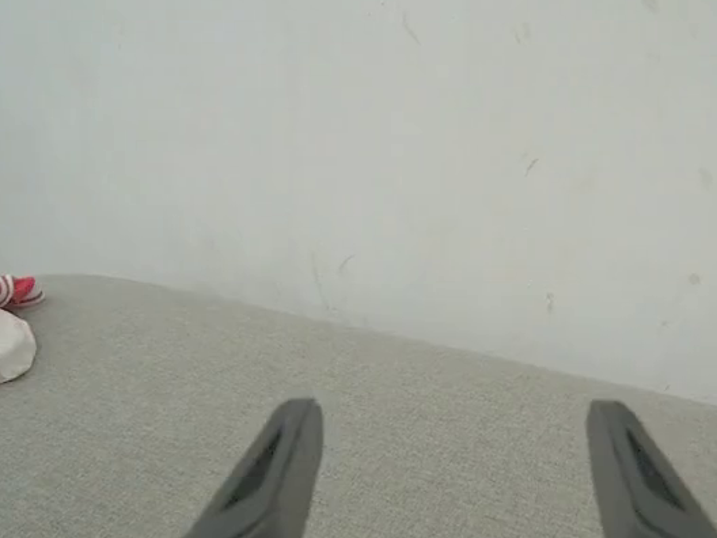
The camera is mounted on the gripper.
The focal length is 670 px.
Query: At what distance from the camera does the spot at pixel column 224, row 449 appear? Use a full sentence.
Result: From where the picture was taken, the spot at pixel column 224, row 449 is about 386mm away.
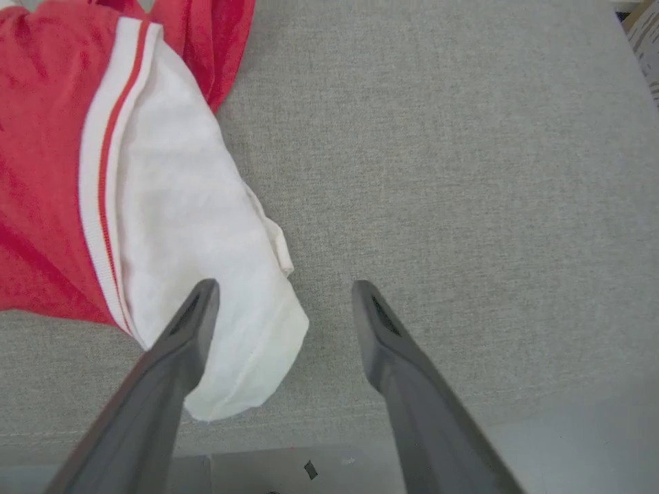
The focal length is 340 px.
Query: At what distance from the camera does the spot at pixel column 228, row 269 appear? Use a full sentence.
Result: From where the picture was taken, the spot at pixel column 228, row 269 is about 137mm away.
